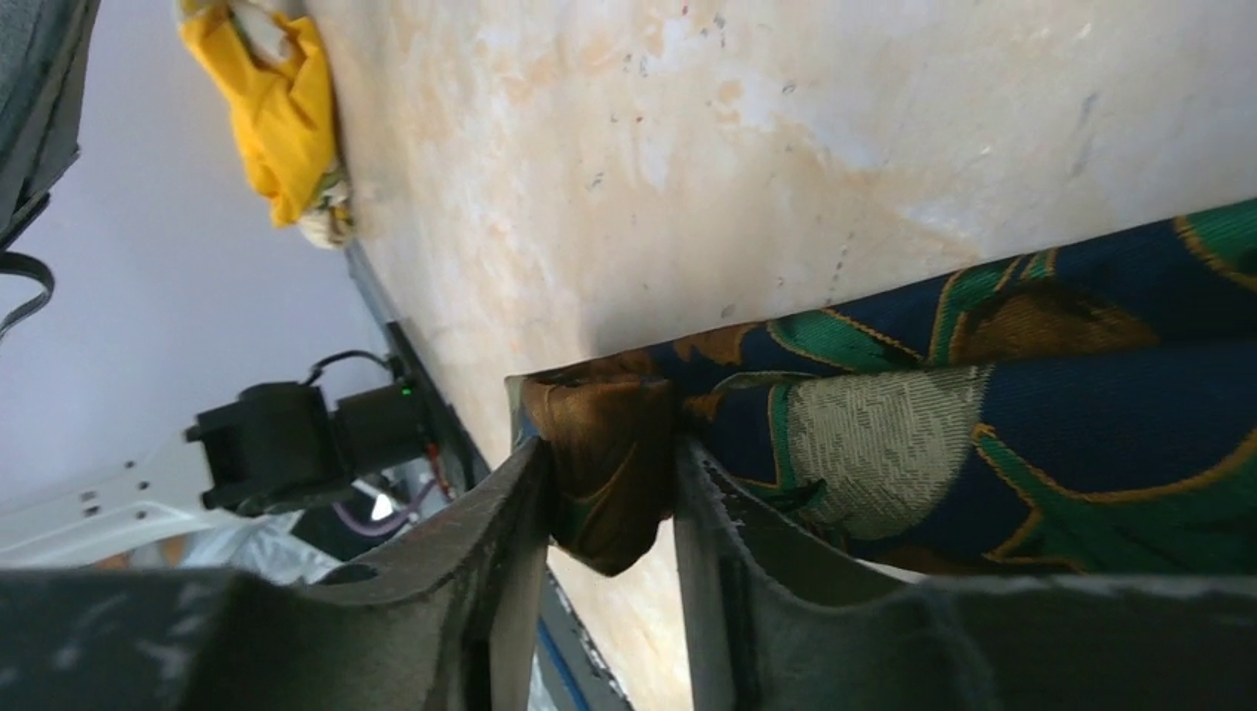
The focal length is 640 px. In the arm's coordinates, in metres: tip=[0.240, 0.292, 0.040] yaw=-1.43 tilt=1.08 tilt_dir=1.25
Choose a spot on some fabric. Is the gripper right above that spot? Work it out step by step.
Fabric: pixel (987, 421)
Spot straight below the gripper: (709, 415)
Gap right in the image ≈ 0.073 m
Gap up in the image ≈ 0.043 m
Image right, in the arm's axes = (cos(yaw), sin(yaw)) = (cos(-1.43), sin(-1.43)) = (0.140, -0.990)
Image up, in the arm's axes = (-sin(yaw), cos(yaw)) = (0.990, 0.140)
Move = gap right * image right + gap up * image up = 0.073 * (0.140, -0.990) + 0.043 * (0.990, 0.140) = (0.053, -0.066) m
Target = tip + move = (0.240, 0.292) + (0.053, -0.066) = (0.293, 0.226) m
Length of the move = sqrt(0.053^2 + (-0.066)^2) = 0.085 m
Lined up (within 0.02 m)? 0.085 >= 0.02, so no
